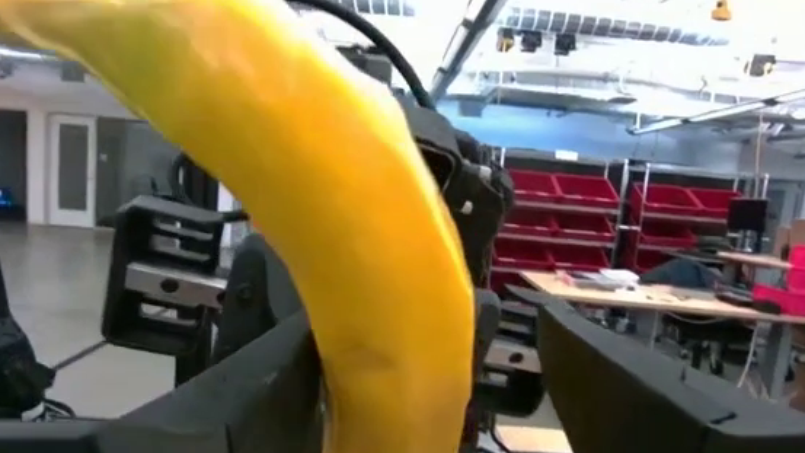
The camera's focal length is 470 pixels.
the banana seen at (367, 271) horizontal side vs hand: left
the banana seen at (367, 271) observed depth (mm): 79
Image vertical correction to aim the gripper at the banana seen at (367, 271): up
